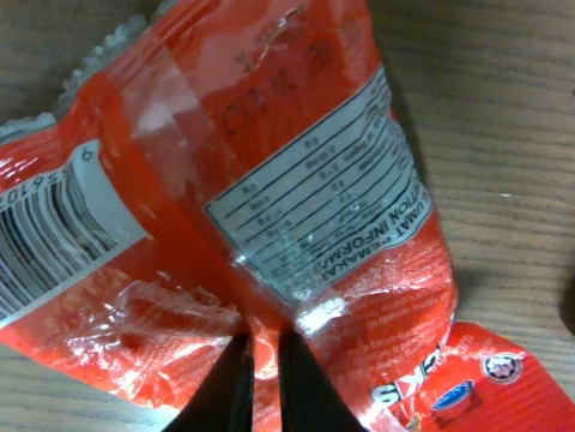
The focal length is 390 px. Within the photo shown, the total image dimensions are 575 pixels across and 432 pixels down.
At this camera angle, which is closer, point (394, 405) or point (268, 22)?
point (268, 22)

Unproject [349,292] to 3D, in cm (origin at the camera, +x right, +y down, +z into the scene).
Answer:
(1.4, 1.8, 9.2)

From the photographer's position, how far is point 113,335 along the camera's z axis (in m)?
0.092

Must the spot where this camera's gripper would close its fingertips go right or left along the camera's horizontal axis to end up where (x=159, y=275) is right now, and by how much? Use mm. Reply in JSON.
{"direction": "left", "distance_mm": 22}

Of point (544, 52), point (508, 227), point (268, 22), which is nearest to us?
point (268, 22)

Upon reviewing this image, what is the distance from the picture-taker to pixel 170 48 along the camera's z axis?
0.074m

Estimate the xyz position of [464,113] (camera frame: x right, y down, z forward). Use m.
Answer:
(0.045, -0.026, 0.102)

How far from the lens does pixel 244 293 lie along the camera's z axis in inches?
3.51

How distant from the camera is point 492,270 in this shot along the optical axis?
12.4 centimetres

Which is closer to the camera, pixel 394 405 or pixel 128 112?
pixel 128 112

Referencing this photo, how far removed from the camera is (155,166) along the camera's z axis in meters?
0.078

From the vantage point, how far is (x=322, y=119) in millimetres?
77

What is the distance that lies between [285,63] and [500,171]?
7.1cm

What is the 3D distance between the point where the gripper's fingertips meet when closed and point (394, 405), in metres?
0.042

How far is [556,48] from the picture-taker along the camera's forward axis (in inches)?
3.88

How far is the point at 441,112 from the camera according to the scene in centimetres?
10.1

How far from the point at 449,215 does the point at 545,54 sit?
0.045 meters

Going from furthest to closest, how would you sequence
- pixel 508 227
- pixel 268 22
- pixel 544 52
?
pixel 508 227 → pixel 544 52 → pixel 268 22

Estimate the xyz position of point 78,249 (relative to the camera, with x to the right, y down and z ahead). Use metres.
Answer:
(-0.045, 0.007, 0.081)

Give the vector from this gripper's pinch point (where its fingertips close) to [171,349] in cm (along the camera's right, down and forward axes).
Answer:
(-2.2, 0.0, 0.2)

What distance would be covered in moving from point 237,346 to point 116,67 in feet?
0.210

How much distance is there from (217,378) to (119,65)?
0.065m

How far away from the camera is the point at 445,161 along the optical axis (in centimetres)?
10.7

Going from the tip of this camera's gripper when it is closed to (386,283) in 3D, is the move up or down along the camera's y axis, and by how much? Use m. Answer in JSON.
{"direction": "up", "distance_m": 0.018}

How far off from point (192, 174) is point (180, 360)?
51 mm

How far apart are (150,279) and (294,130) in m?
0.046
